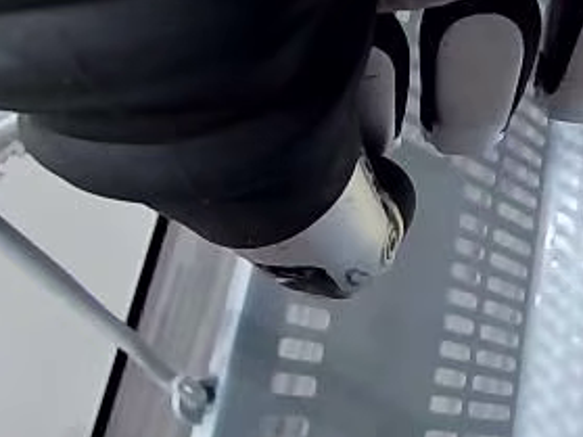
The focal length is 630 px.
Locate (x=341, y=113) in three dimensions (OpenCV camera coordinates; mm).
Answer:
(6, -12, 74)

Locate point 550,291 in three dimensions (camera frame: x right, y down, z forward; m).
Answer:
(0.141, 0.040, 0.333)

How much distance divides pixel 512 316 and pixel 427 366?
7.0 centimetres

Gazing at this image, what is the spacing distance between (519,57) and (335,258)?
4.3cm

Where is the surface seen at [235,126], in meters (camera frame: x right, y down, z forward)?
(-0.006, -0.010, 0.067)

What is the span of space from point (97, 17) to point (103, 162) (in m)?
0.020

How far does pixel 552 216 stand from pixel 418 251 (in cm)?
10.0

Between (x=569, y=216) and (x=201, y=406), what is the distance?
221 mm

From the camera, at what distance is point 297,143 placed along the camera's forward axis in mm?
71

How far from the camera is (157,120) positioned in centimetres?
6.5

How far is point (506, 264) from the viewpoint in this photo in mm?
326

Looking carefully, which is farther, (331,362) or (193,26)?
(331,362)

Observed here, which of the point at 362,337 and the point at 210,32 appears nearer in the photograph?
the point at 210,32

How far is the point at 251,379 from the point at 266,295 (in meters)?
0.031

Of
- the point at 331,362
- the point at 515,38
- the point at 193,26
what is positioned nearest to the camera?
the point at 193,26

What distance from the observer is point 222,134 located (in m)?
0.067

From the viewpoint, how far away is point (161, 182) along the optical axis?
0.073m

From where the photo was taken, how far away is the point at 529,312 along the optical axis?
13.32 inches

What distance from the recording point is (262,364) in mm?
234

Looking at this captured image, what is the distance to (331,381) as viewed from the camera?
258 mm

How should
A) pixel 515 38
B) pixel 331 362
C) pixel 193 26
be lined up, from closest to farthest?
pixel 193 26, pixel 515 38, pixel 331 362

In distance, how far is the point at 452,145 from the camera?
4.51 inches

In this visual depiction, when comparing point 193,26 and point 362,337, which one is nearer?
point 193,26
